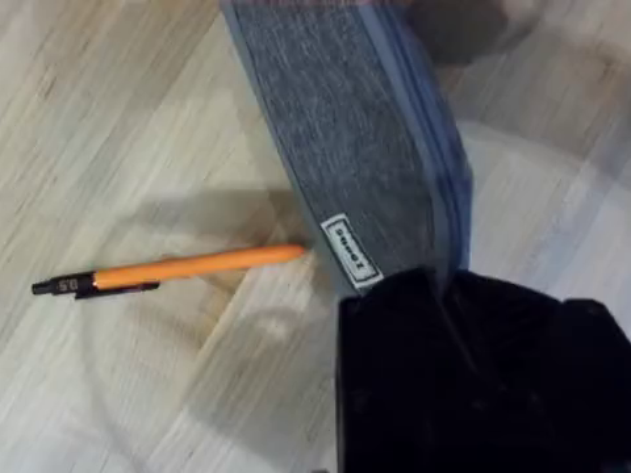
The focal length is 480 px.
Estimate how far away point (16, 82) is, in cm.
26.4
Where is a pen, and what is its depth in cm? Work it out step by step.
Location: (136, 277)
Endpoints: (33, 293), (303, 253)
Size in the image = √((303 − 33)² + (293 − 253)²) = 273 px
Real size ≈ 14.6 cm
Depth = focal length × real size ÷ size in the image = 480 × 14.6 ÷ 273 = 25.7 cm
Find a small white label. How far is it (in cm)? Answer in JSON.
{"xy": [363, 273], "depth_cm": 23.1}
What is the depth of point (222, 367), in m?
0.27
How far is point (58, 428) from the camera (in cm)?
26.1
